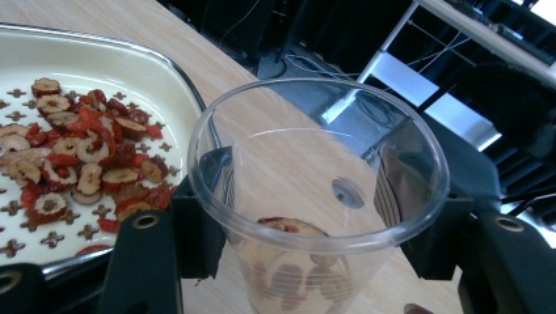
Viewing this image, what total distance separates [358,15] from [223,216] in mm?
2068

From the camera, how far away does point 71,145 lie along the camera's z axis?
5.19 inches

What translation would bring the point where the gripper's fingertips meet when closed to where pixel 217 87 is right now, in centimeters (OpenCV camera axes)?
(-9.6, -10.7, 29.6)

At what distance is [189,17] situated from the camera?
1424 mm

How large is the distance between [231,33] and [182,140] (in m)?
1.437

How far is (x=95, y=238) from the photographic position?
0.125m

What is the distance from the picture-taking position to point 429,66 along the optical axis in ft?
5.499

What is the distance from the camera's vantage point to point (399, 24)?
1.501 meters

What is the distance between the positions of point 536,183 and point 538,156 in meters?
1.015

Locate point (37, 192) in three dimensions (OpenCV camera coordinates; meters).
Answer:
(-0.104, 0.016, 0.123)

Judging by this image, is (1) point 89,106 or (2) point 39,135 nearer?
(2) point 39,135

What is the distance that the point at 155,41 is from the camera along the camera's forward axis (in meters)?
0.420

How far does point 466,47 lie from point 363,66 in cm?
60.1

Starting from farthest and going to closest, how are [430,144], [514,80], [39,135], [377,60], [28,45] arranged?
[377,60]
[514,80]
[28,45]
[39,135]
[430,144]

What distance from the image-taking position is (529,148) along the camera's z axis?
813 mm

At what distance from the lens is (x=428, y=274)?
0.076 m

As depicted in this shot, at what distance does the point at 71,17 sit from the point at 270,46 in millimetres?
1454

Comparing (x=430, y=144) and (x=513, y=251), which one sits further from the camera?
(x=430, y=144)

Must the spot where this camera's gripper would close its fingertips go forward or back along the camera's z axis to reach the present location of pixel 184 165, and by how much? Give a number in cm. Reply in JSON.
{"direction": "forward", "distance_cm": 5.8}

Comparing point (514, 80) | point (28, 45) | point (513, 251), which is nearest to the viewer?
point (513, 251)

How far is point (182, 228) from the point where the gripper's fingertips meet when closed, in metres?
0.054

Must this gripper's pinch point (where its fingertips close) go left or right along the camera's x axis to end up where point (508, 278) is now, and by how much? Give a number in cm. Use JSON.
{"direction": "right", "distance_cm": 3.3}

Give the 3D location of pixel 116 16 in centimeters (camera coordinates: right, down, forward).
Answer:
(-24.1, -21.0, 42.3)

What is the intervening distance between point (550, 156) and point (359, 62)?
1.327 meters

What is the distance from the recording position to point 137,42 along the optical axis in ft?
1.317

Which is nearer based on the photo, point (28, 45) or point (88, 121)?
point (88, 121)

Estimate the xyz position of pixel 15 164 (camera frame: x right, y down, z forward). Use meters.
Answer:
(-0.112, 0.003, 0.121)
